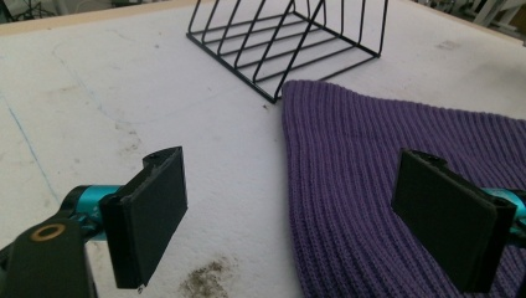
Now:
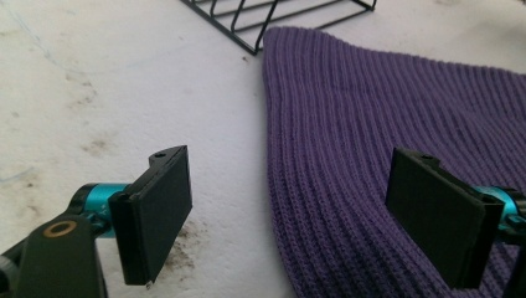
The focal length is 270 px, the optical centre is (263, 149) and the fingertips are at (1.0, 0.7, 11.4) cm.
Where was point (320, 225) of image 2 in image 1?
[337, 262]
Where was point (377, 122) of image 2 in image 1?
[385, 167]
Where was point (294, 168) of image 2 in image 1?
[313, 211]
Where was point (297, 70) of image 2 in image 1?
[312, 120]
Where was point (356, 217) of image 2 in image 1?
[367, 257]
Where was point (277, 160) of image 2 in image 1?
[297, 204]
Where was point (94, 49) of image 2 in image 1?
[137, 100]
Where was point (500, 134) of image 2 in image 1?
[499, 178]
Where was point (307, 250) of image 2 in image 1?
[325, 284]
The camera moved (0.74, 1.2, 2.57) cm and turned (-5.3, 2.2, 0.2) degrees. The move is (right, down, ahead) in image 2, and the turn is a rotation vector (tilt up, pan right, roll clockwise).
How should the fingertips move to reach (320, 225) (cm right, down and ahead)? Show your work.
In image 1: (337, 262)
Lens distortion: small
Corrected for the turn = (337, 262) rotated by (5.3, -2.2, -0.2) degrees = (324, 233)
Shift in y = 233 - 225 = 8 px, too small to triangulate
Estimated depth ≈ 12.1 cm
Right of the camera = (x - centre x) · depth / focal length = (320 - 263) · 12.1 / 270 = 2.6 cm
Down from the camera = (y - centre y) · depth / focal length = (225 - 149) · 12.1 / 270 = 3.4 cm
Offset = (right, down, depth) - fingertips = (2.6, 3.4, 12.1) - (1.0, 0.7, 11.4) = (1.6, 2.7, 0.7) cm
Between the fingers? no
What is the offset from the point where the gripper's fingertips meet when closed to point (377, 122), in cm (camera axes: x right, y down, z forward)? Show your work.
In image 1: (385, 167)
Lens distortion: small
Corrected for the turn = (385, 167) rotated by (5.3, -2.2, -0.2) degrees = (373, 142)
Shift in y = 142 - 122 = 20 px
Pixels from centre = 142 - 149 = -7 px
Depth = (focal length · move down - pixels from centre · move ahead) / shift = (270 · 1.2 - (-7) · 2.57) / 20 = (324 - (-17.99)) / 20 = 341.99 / 20 = 17.1 cm
Right of the camera = (x - centre x) · depth / focal length = (377 - 263) · 17.1 / 270 = 7.2 cm
Down from the camera = (y - centre y) · depth / focal length = (122 - 149) · 17.1 / 270 = -1.7 cm
Offset = (right, down, depth) - fingertips = (7.2, -1.7, 17.1) - (1.0, 0.7, 11.4) = (6.2, -2.4, 5.7) cm
Between the fingers? no
